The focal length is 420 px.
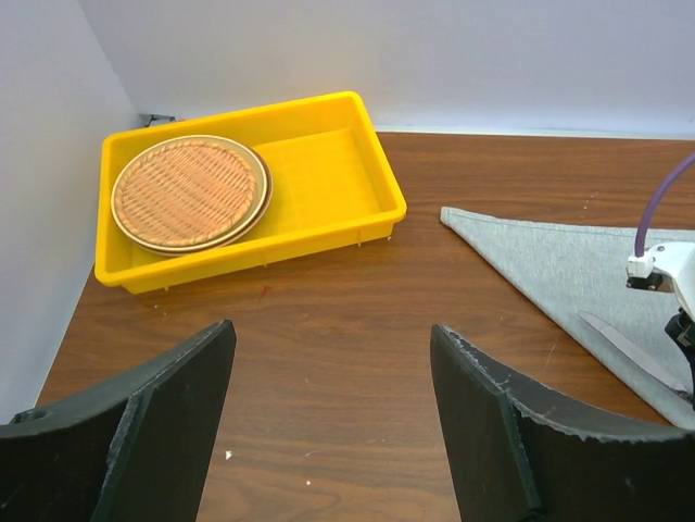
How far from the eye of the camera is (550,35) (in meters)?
0.57

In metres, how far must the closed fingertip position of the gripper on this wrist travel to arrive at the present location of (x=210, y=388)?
0.04

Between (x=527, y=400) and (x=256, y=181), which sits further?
(x=256, y=181)

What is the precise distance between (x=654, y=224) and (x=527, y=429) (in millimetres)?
646

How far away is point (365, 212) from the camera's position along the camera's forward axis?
590 mm

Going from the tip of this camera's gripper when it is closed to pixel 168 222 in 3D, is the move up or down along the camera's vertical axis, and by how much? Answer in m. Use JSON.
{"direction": "up", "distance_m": 0.078}

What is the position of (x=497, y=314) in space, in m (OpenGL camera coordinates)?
(0.174, -0.061, -0.512)

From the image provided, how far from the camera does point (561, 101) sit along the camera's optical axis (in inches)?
25.80

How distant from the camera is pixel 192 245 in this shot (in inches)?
20.04

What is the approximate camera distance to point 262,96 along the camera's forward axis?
26.61 inches

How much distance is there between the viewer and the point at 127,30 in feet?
1.93

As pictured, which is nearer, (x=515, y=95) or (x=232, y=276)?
(x=232, y=276)

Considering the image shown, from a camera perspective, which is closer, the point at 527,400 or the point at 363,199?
the point at 527,400

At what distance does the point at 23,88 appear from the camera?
0.47 meters

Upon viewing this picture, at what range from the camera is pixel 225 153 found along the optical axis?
59.4 cm

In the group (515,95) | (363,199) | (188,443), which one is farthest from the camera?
(515,95)

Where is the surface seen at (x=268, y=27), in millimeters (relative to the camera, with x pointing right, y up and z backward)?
(-118, 325, -578)

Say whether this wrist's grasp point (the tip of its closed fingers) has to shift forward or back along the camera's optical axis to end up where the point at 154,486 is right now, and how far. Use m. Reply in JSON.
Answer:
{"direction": "back", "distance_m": 0.059}

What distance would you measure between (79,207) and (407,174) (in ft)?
1.50

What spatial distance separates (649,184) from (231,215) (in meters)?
0.60

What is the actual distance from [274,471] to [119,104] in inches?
23.10

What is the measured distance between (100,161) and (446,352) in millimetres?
652

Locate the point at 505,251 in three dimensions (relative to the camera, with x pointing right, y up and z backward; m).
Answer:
(0.198, 0.017, -0.554)

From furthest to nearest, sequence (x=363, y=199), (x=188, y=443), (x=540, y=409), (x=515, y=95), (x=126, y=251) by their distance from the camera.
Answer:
(x=515, y=95)
(x=363, y=199)
(x=126, y=251)
(x=188, y=443)
(x=540, y=409)

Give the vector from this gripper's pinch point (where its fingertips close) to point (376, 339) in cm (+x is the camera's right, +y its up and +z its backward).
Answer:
(3.4, -6.4, -34.8)

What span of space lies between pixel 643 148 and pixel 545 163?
6.54 inches

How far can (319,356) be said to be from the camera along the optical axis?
486 mm
